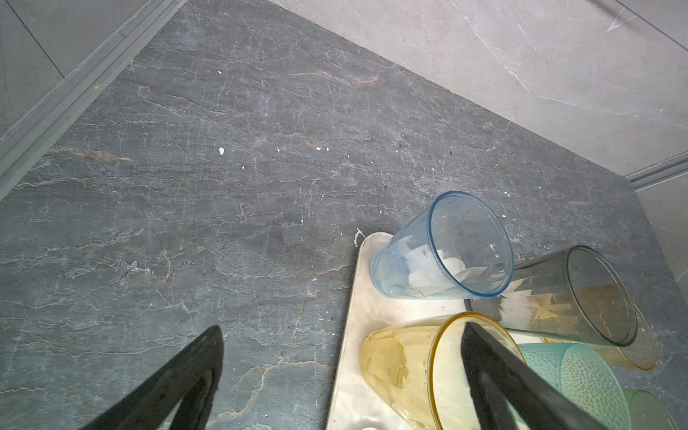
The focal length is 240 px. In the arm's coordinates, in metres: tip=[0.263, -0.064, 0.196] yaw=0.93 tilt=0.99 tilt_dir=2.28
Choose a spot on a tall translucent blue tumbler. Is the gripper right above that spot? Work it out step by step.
Tall translucent blue tumbler: at (431, 264)
Where the gripper would land: (285, 342)
Offset right in the image ≈ 0.091 m
Offset up in the image ≈ 0.049 m
Image right, in the arm's axes = (cos(yaw), sin(yaw)) = (cos(0.93), sin(0.93)) = (0.598, 0.802)
Image up, in the arm's axes = (-sin(yaw), cos(yaw)) = (-0.802, 0.598)
Move = offset right × image right + offset up × image up = 0.091 × (0.598, 0.802) + 0.049 × (-0.802, 0.598) = (0.015, 0.102) m
New position = tip + move = (0.263, -0.064) + (0.015, 0.102) = (0.278, 0.038) m
Length of the move = √(0.015² + 0.102²) = 0.103 m
Lined up (within 0.02 m)? 0.103 ≥ 0.02, so no
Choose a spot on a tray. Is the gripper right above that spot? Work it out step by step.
Tray: at (359, 411)
Where the gripper would land: (285, 342)
Offset right in the image ≈ 0.081 m
Offset up in the image ≈ -0.058 m
Image right, in the arm's axes = (cos(yaw), sin(yaw)) = (cos(0.93), sin(0.93)) = (0.598, 0.802)
Image up, in the arm's axes = (-sin(yaw), cos(yaw)) = (-0.802, 0.598)
Move = offset right × image right + offset up × image up = 0.081 × (0.598, 0.802) + (-0.058) × (-0.802, 0.598) = (0.095, 0.030) m
New position = tip + move = (0.263, -0.064) + (0.095, 0.030) = (0.358, -0.034) m
Length of the move = √(0.095² + 0.030²) = 0.100 m
Lined up (within 0.02 m)? 0.100 ≥ 0.02, so no
